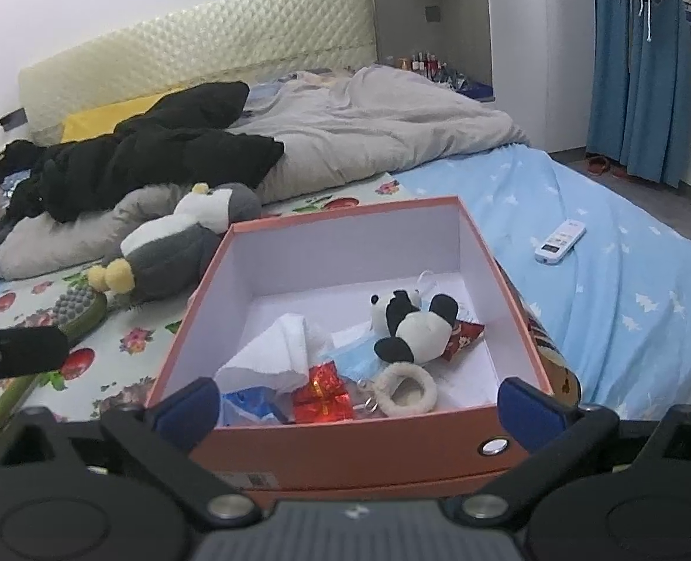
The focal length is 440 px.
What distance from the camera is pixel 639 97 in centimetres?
170.2

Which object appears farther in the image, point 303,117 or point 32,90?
point 32,90

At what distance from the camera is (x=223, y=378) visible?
1.221ft

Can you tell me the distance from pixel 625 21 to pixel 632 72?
0.942 ft

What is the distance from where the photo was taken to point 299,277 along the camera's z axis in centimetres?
61.2

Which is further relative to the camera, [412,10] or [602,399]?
[412,10]

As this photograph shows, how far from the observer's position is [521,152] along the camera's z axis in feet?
3.135

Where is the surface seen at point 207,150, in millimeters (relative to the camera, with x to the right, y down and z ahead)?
(-268, -250, 785)

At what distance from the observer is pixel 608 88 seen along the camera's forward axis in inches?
76.29

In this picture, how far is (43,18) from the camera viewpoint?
4.877 feet

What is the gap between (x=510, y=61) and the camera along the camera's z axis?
5.949ft

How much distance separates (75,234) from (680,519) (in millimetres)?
1029

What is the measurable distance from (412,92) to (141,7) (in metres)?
1.497

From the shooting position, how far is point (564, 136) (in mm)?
2156

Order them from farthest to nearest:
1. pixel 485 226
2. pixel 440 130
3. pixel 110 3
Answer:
pixel 110 3
pixel 440 130
pixel 485 226

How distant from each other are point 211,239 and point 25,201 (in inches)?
29.55

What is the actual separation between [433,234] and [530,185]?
0.379m

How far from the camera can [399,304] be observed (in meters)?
0.468

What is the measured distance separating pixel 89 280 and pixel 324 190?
509 mm

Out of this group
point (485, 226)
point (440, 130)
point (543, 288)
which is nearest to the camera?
point (543, 288)

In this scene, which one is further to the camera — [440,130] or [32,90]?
[32,90]

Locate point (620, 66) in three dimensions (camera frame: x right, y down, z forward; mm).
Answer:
(1483, -1165, 1798)

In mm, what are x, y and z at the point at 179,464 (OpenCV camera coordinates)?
(-28, 31, 65)
